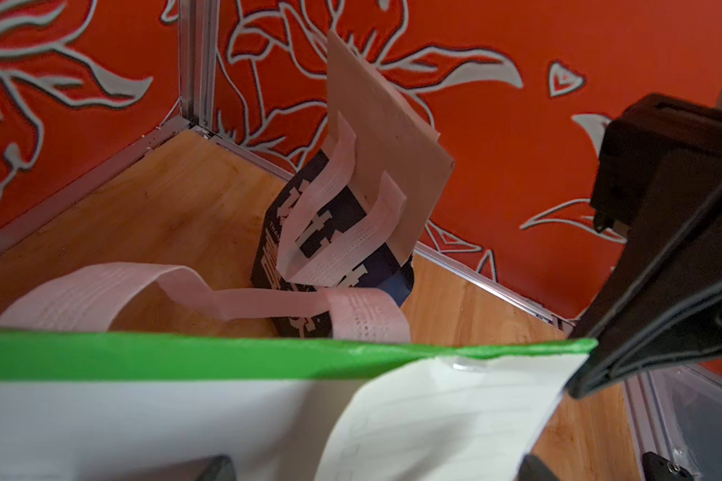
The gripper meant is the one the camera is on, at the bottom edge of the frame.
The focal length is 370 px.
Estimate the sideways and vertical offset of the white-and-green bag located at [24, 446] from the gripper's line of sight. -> 7.1 cm left; 2.4 cm up.
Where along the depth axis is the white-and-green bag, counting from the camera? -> 7.4 cm.
